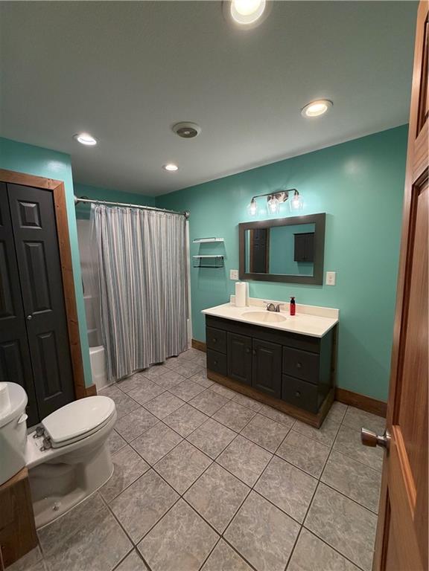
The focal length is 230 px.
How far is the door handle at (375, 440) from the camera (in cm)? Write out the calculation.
Edge pixels: (360, 437), (390, 441)
Actual size ~ 8.6 cm
Apparent size = sqrt((390 - 360)**2 + (441 - 437)**2) = 30 px
Distance = focal length * actual size / apparent size = 230 * 8.6 / 30 = 65.9 cm
